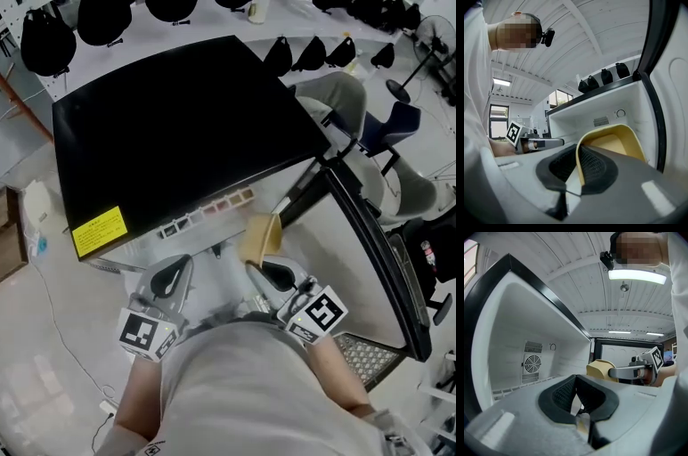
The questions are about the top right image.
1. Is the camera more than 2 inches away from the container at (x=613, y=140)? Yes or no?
yes
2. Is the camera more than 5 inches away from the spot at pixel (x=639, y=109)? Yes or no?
yes
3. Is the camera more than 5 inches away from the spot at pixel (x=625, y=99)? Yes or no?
yes
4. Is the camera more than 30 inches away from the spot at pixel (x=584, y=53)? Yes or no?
yes
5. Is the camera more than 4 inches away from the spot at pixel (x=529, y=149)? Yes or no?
yes
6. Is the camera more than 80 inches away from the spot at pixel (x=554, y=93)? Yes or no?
yes
